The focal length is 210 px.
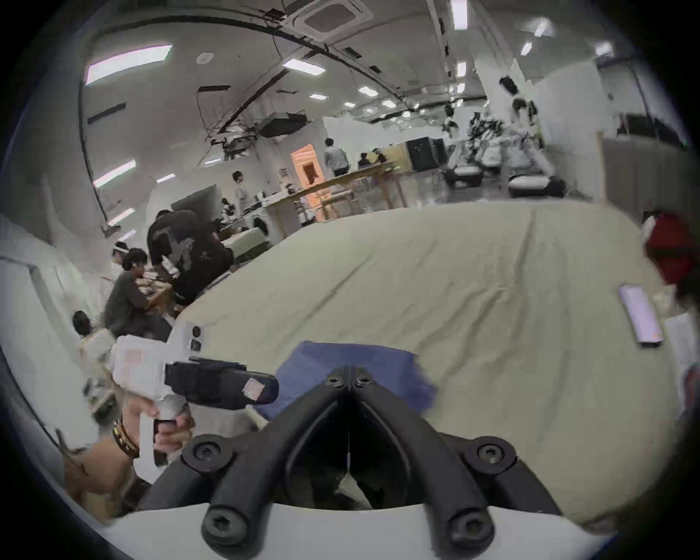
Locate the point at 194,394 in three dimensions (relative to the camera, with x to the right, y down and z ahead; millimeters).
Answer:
(-158, 116, 149)

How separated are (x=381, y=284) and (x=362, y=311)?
9.9 centimetres

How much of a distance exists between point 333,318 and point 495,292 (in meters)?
0.335

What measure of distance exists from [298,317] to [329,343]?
0.495ft

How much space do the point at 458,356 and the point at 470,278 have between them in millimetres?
203

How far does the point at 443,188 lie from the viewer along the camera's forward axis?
356.3cm

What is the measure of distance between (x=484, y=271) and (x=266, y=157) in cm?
867.1

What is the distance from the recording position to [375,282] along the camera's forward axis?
1.677 ft

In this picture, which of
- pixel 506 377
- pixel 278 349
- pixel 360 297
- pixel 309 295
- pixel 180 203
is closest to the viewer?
pixel 506 377

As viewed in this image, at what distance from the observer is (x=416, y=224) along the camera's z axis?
31.40 inches

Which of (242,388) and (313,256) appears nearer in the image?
(242,388)

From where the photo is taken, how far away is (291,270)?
0.791 metres

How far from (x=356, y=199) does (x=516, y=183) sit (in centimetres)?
251.1

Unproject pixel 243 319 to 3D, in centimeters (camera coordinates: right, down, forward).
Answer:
(-32.2, 11.8, 56.8)

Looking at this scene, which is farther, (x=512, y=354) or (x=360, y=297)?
(x=360, y=297)

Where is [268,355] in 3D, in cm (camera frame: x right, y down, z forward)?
(-17.2, 15.7, 39.4)

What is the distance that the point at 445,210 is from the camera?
2.811 feet

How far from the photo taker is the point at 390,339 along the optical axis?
33.4 cm

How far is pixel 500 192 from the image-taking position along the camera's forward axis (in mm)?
2381

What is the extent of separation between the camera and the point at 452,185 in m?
3.108

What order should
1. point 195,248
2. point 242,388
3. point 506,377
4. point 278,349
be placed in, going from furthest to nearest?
point 195,248
point 278,349
point 506,377
point 242,388

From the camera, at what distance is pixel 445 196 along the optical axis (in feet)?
9.779

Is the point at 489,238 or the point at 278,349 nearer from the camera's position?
the point at 278,349
